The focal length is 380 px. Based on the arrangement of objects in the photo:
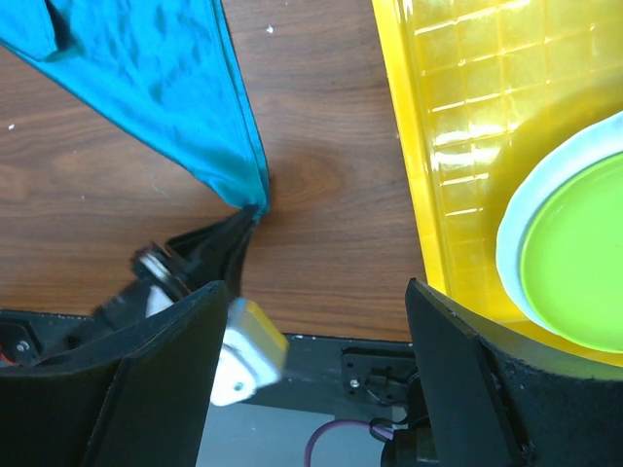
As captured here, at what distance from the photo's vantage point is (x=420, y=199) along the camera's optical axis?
0.248 metres

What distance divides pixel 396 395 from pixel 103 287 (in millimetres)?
349

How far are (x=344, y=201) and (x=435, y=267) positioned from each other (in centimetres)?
9.9

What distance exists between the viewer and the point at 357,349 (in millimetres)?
395

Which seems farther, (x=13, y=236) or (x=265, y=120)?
(x=13, y=236)

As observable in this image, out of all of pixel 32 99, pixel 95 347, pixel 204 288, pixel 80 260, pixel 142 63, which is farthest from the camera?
pixel 80 260

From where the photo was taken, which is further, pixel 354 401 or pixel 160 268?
pixel 354 401

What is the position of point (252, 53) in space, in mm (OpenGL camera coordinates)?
(-50, 141, -287)

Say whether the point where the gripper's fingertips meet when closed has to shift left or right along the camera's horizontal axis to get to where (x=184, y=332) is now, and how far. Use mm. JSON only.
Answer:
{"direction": "left", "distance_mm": 34}

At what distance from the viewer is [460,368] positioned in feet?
0.300

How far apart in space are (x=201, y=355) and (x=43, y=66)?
1.125 ft

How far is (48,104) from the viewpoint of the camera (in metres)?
0.344

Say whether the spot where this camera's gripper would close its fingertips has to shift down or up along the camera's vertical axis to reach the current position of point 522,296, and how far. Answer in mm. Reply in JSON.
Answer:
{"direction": "down", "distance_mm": 25}

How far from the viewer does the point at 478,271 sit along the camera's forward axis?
1.077ft

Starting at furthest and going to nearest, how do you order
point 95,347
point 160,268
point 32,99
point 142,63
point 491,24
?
point 32,99 → point 142,63 → point 491,24 → point 160,268 → point 95,347

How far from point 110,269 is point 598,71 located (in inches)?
18.54

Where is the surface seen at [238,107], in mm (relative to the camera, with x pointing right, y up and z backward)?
(-65, 106, -307)

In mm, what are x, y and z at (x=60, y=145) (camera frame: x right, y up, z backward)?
(-247, 90, -361)

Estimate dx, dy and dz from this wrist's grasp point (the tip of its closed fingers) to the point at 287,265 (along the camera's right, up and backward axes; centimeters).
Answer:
(-2.9, -0.7, -22.0)

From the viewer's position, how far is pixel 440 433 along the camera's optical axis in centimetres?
10.7

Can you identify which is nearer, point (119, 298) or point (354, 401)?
point (119, 298)

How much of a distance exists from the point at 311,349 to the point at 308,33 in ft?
0.981

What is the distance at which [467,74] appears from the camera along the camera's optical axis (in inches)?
10.39

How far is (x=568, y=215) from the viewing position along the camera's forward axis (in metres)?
0.258

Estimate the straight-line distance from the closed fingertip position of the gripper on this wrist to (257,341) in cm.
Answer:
5.5

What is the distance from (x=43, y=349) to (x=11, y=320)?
55 mm

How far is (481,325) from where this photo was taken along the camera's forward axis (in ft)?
0.315
